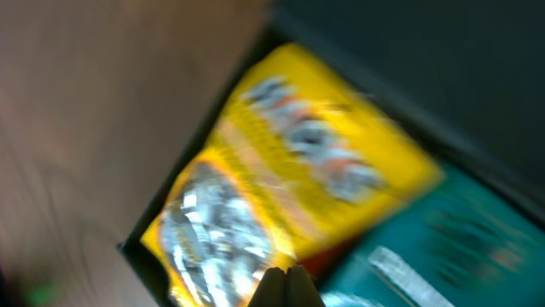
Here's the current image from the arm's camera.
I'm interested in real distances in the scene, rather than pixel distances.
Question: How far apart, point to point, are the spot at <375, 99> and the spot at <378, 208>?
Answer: 0.053 meters

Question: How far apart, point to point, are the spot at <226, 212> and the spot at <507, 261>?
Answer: 0.143 meters

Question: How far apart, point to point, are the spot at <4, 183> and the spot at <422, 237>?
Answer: 0.517 meters

